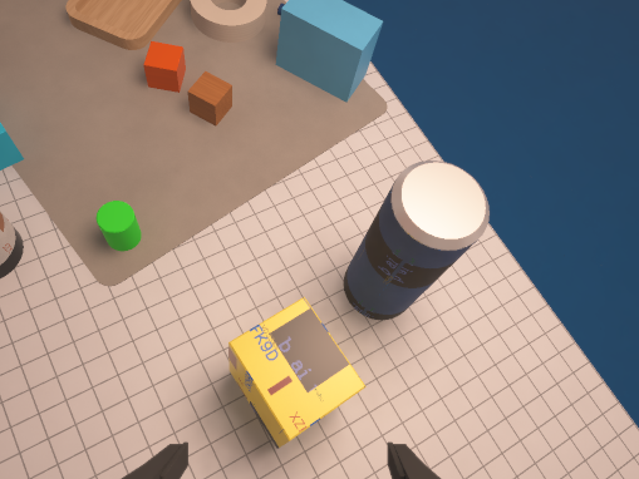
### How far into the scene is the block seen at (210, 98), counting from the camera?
15.9 in

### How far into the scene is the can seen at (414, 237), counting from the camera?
10.1 in

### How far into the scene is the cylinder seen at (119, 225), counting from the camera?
13.4 in

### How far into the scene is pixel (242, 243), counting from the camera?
15.1 in

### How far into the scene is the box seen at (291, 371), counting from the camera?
10.7 in

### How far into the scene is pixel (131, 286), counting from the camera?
14.0 in

